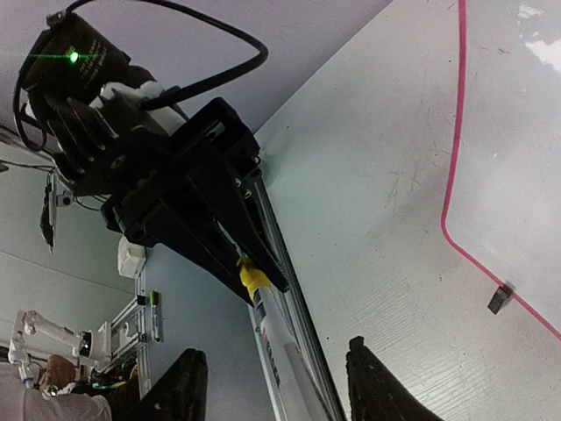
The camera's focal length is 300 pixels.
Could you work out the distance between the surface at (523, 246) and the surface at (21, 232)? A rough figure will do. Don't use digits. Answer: one hundred eighty-nine centimetres
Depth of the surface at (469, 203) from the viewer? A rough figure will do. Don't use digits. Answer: twenty-four centimetres
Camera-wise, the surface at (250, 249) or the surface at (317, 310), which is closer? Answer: the surface at (250, 249)
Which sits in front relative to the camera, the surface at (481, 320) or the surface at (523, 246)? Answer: the surface at (523, 246)
